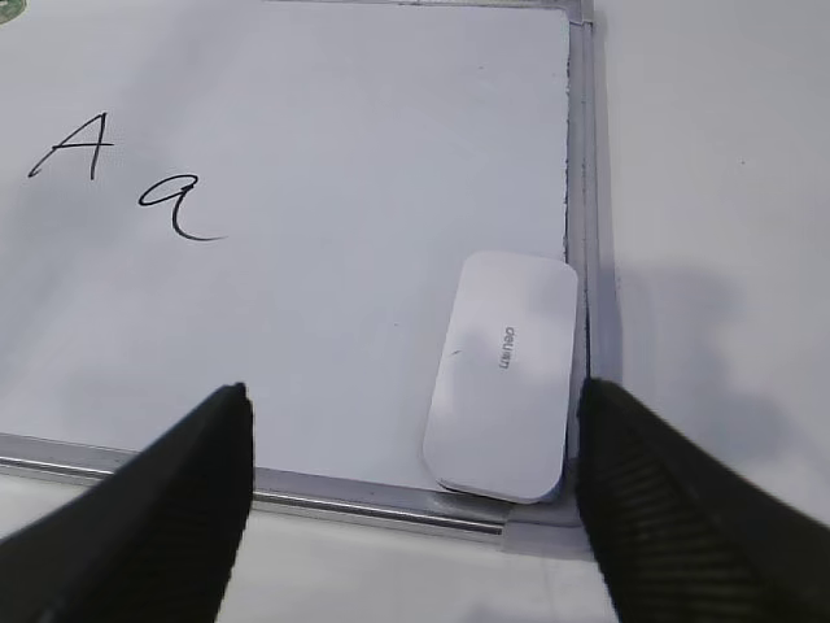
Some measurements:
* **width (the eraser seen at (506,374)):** 0.062 m
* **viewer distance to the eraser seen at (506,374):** 0.305 m
